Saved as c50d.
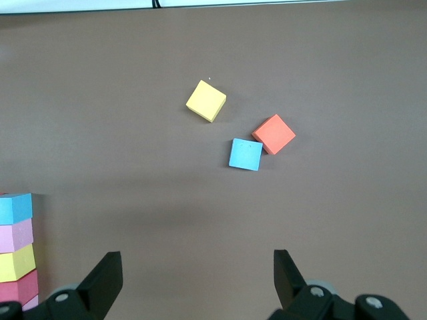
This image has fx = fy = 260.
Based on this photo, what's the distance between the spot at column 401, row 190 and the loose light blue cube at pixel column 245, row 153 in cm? Approximately 37.9 cm
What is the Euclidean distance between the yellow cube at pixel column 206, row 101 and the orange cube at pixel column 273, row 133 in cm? Approximately 15.3 cm
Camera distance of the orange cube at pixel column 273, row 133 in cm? Approximately 53.1 cm
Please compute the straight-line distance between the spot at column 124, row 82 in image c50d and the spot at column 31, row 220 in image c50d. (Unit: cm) Approximately 39.6 cm
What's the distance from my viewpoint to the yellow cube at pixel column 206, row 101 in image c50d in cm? Approximately 52.9 cm
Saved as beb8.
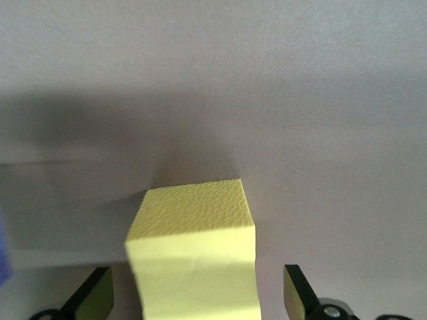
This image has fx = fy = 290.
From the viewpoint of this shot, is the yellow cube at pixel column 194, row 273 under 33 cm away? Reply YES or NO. YES
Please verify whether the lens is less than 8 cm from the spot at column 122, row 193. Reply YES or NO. NO
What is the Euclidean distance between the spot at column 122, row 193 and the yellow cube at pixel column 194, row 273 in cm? Approximately 7.7 cm
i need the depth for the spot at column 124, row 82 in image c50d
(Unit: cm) Approximately 59.1 cm
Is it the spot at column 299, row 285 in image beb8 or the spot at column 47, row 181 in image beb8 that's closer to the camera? The spot at column 299, row 285 in image beb8
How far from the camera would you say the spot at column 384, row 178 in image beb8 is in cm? Approximately 19.1 cm
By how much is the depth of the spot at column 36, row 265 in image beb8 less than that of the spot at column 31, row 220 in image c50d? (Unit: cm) 40.2 cm
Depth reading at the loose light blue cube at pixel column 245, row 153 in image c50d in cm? Approximately 53.7 cm
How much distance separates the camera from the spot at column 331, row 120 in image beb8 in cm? Approximately 17.9 cm
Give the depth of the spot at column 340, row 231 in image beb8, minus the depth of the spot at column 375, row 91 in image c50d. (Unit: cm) -37.7 cm
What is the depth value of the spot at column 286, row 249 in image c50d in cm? Approximately 60.1 cm
